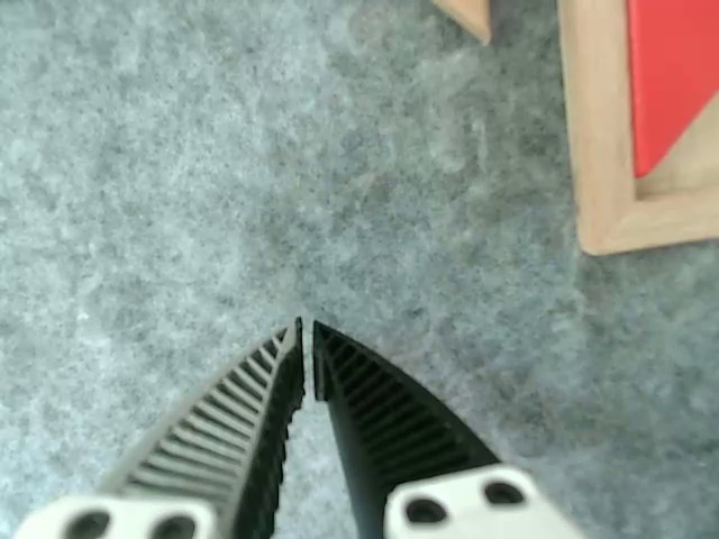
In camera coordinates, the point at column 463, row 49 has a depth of 0.112 m.
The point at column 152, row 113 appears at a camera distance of 0.119 m.
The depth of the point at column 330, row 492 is 0.141 m.
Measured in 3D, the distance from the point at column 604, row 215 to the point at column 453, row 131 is 0.038 m.
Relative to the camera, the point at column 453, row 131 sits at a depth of 0.117 m.
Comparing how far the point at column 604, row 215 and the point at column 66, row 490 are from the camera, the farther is the point at column 66, row 490.
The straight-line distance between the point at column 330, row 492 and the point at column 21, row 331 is 0.093 m.
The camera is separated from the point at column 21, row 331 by 0.135 m.
